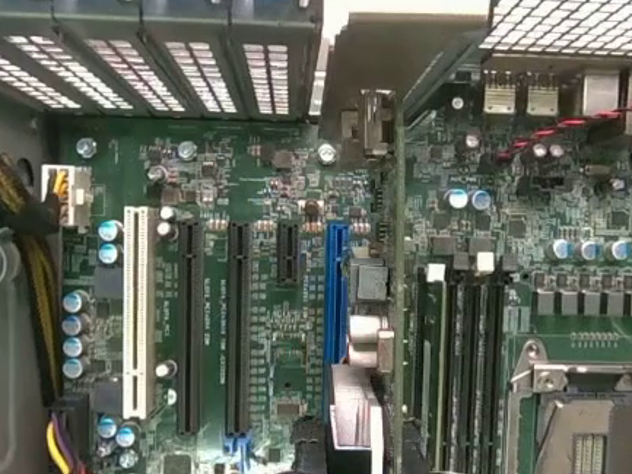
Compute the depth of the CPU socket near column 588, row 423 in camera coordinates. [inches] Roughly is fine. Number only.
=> 10
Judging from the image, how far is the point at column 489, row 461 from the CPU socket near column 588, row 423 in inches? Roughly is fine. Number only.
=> 2
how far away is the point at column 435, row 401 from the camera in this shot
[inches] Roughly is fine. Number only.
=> 10
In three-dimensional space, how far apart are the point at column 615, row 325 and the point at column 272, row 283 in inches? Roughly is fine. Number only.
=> 6
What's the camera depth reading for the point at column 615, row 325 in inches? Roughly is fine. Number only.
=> 10
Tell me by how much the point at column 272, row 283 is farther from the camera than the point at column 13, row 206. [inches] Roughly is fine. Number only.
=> 3
